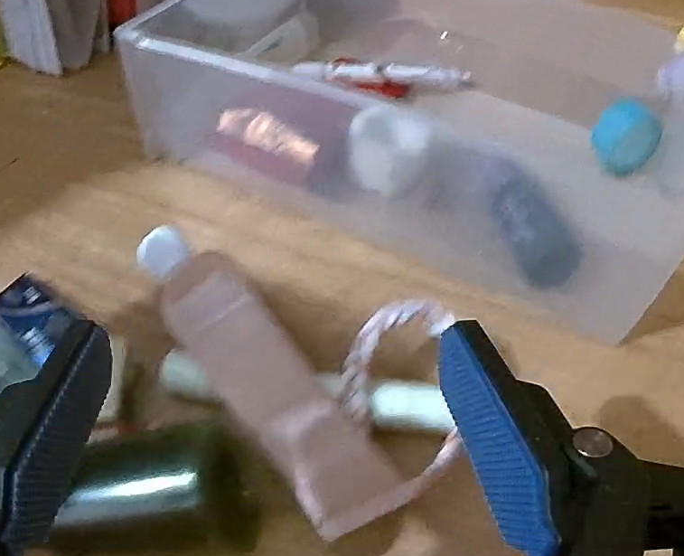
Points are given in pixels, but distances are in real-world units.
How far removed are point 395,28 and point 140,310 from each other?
23.6cm

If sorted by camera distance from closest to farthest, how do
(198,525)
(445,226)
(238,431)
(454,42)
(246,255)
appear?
(198,525)
(238,431)
(445,226)
(246,255)
(454,42)

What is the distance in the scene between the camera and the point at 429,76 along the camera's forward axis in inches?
12.45

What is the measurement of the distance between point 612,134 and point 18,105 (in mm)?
367

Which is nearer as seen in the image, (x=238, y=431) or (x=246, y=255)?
(x=238, y=431)

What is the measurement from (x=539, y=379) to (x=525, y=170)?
8.2cm

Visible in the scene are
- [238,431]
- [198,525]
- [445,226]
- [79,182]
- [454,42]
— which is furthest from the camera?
[454,42]

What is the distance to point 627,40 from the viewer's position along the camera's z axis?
0.26 meters

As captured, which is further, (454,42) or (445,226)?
(454,42)

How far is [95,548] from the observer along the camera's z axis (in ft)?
0.43

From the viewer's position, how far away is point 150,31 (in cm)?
23.5

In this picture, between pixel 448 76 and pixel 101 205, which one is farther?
pixel 448 76

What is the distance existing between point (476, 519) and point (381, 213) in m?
0.13

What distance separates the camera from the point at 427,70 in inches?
12.45

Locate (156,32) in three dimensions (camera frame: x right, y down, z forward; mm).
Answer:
(-88, -117, 239)

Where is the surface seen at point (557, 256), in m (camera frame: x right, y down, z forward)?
(0.081, -0.006, 0.199)

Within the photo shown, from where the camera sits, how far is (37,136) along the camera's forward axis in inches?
11.64

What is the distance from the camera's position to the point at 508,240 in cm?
20.6

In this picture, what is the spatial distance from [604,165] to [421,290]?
0.14 meters

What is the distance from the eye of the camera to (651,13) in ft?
1.08

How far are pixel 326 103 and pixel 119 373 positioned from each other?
12.3 centimetres

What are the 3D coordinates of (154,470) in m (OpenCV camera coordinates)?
(-0.045, 0.049, 0.129)

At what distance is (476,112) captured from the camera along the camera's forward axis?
1.033ft
